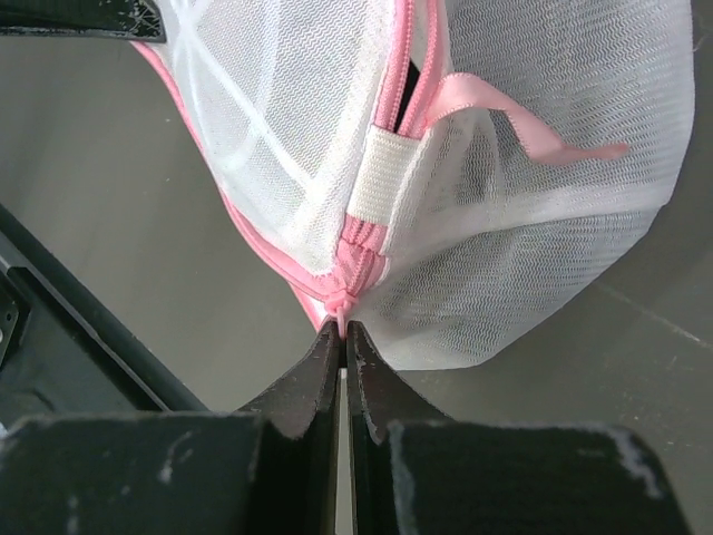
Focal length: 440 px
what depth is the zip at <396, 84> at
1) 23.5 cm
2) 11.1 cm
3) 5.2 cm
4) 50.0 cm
2)
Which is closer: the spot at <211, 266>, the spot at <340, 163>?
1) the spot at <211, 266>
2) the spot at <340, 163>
2)
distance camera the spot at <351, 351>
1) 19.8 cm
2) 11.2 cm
2)
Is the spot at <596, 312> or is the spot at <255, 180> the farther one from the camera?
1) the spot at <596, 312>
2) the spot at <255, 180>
1)
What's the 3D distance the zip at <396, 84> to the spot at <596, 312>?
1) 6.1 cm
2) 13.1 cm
2)
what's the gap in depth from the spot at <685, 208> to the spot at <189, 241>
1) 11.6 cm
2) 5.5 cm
1)
